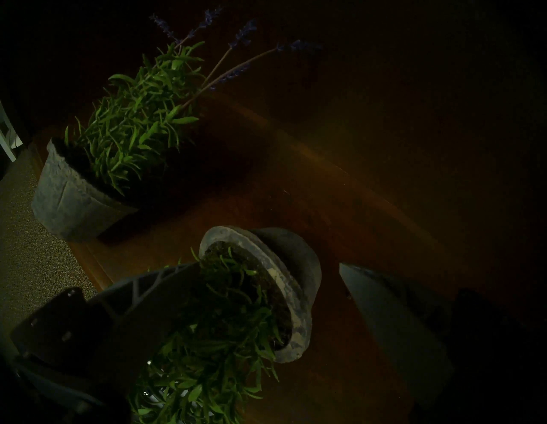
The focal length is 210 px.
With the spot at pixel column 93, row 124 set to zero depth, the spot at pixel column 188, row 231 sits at 3 in.
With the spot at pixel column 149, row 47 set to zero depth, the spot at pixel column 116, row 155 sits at -7 in.
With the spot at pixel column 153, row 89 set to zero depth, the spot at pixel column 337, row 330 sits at 2 in.
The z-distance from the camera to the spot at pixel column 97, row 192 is 5 in.
